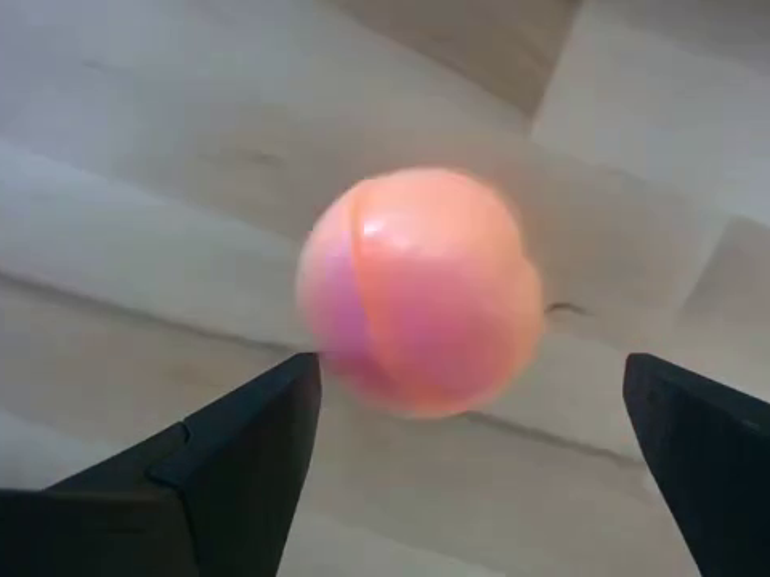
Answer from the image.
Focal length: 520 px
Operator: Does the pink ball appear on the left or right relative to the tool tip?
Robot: left
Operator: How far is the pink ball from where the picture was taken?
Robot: 12.8 cm
